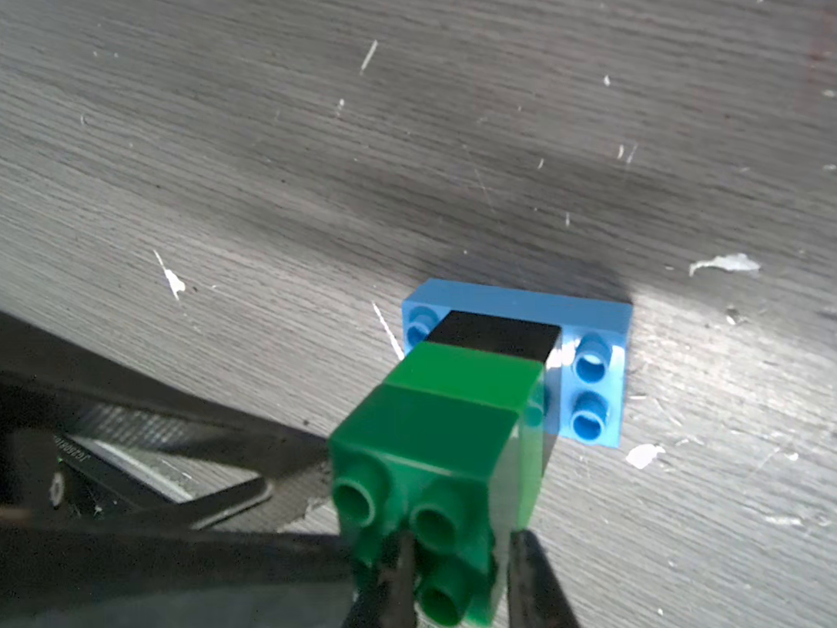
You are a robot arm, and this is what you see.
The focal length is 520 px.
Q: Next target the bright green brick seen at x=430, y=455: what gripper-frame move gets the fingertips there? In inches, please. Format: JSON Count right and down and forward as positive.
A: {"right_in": -0.3, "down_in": -0.7, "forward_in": 0.2}
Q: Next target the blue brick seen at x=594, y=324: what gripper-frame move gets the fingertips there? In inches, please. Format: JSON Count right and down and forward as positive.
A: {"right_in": 1.2, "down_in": -0.6, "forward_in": 2.0}
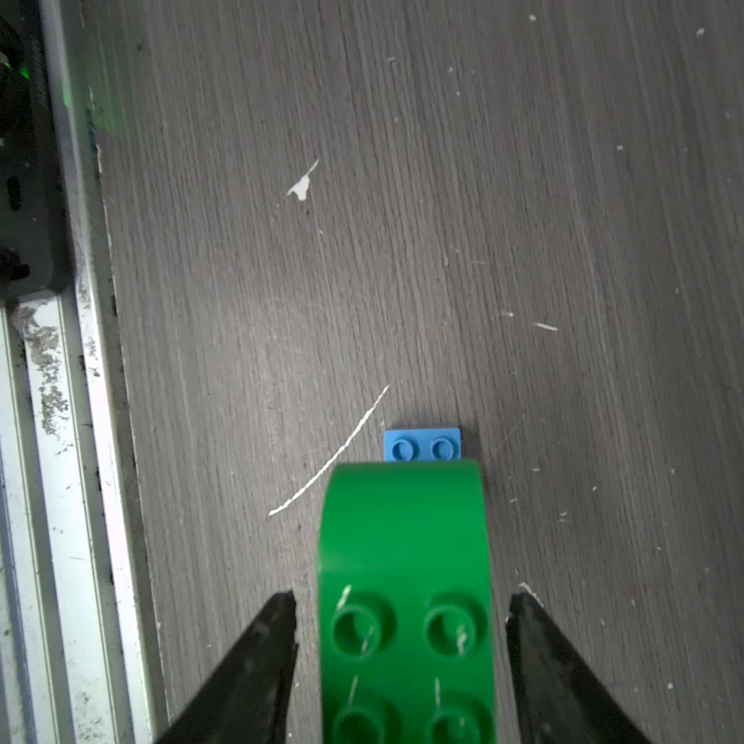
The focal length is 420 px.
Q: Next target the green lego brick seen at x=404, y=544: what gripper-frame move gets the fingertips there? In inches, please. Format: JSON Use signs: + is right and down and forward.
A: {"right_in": -0.1, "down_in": -1.1, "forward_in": -0.3}
